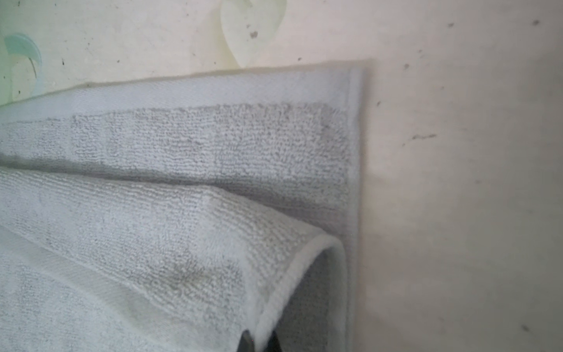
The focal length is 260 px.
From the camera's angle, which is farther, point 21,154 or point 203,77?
point 21,154

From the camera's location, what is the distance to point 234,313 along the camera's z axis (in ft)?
0.332

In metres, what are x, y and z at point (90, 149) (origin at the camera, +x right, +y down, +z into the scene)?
(-0.114, -0.014, 0.148)

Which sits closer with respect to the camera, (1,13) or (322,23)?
(322,23)

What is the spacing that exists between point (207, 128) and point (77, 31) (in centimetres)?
12.1

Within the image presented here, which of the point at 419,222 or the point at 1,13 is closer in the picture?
the point at 419,222

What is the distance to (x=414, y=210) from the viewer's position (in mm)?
98

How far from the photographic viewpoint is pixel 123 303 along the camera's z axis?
120mm

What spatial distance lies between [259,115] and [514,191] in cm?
9.3

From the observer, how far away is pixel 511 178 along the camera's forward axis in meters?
0.091

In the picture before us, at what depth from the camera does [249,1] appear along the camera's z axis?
0.124m

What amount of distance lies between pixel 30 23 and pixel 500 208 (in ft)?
0.944

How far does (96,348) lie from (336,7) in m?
0.192

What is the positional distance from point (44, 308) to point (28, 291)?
0.064 feet

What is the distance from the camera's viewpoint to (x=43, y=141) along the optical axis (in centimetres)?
16.5

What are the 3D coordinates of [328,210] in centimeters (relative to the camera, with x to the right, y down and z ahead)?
(1.8, 1.3, 10.4)

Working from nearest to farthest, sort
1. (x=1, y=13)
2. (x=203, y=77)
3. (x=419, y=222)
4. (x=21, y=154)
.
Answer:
1. (x=419, y=222)
2. (x=203, y=77)
3. (x=21, y=154)
4. (x=1, y=13)

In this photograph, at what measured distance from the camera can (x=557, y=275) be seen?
0.085 meters

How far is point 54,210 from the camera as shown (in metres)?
0.138

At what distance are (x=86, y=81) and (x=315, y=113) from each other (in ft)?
0.476

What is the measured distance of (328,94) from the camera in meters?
0.109

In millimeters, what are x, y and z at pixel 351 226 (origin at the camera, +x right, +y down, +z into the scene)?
(26, 19, 102)

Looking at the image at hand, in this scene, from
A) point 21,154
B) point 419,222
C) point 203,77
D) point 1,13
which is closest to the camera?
point 419,222
